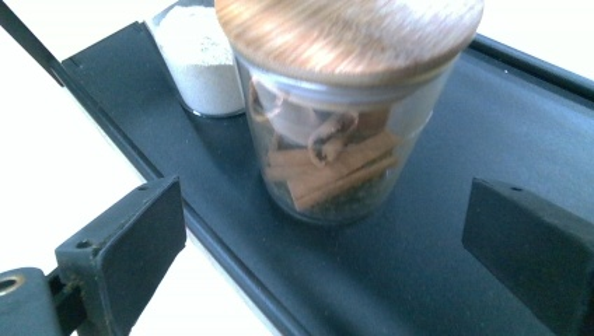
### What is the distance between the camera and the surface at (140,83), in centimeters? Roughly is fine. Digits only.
19

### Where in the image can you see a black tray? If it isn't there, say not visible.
(450,258)

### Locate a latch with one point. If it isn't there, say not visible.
not visible

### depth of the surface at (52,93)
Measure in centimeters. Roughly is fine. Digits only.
20

